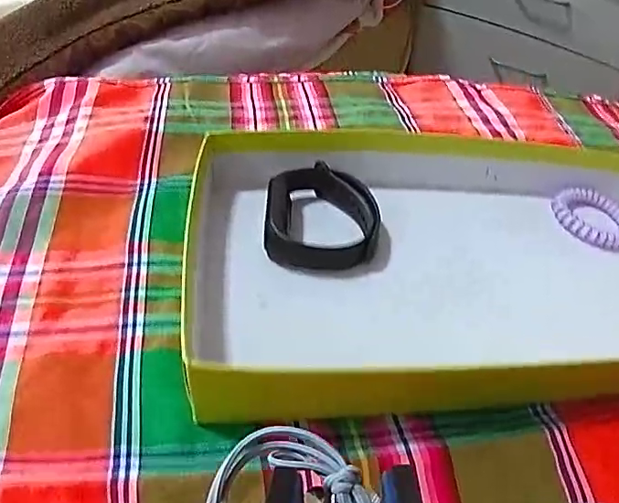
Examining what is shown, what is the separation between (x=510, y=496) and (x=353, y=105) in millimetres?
274

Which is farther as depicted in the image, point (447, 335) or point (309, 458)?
point (447, 335)

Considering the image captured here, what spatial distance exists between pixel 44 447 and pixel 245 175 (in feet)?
0.563

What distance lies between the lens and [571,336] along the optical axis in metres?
0.235

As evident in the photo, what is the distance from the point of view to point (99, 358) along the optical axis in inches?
8.28

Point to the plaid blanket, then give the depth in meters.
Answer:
[1,460], 0.170 meters

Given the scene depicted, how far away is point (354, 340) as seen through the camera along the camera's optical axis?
0.224m

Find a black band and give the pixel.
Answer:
(321, 218)

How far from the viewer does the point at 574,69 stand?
861 mm

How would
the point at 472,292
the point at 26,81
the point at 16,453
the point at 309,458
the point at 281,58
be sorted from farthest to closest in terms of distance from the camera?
the point at 281,58
the point at 26,81
the point at 472,292
the point at 16,453
the point at 309,458

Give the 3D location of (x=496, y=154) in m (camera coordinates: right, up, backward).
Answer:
(0.104, 0.058, -0.305)

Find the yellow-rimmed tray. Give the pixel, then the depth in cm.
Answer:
(476,389), 19.1 cm

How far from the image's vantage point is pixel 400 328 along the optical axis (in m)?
0.230

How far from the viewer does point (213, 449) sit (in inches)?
7.26

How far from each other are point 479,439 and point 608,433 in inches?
2.36

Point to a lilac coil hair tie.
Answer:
(592,218)

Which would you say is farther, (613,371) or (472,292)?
(472,292)

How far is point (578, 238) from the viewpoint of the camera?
292mm

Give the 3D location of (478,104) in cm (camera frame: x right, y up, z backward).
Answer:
(12.2, 11.1, -39.4)

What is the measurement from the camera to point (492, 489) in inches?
7.02

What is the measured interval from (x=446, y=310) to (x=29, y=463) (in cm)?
18.1
